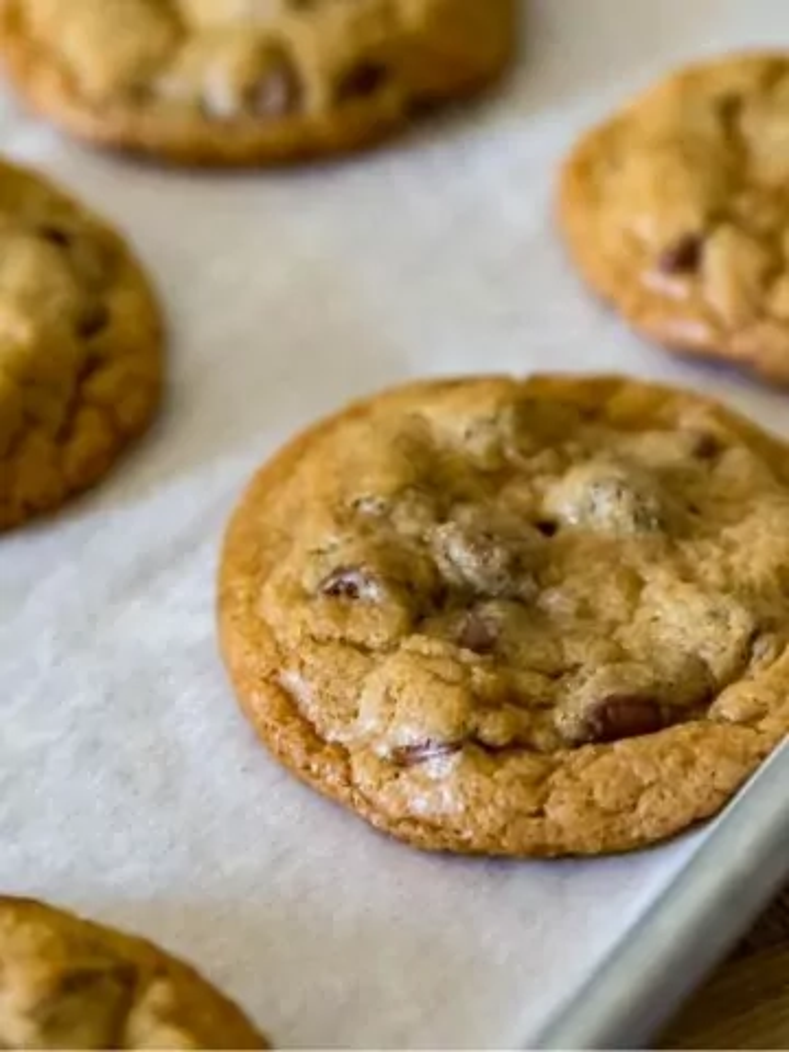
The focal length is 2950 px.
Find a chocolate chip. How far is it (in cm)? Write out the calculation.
Position in the image: (625, 717)
Edges: (588, 724), (662, 715)
Size in the image = sqrt((662 - 588)^2 + (724 - 715)^2) = 75 px
True size ≈ 1.0 cm
Depth = focal length * true size / size in the image = 2950 * 1.0 / 75 = 39.3 cm
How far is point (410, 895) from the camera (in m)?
0.39
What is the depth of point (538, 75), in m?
0.52
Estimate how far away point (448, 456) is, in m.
0.43
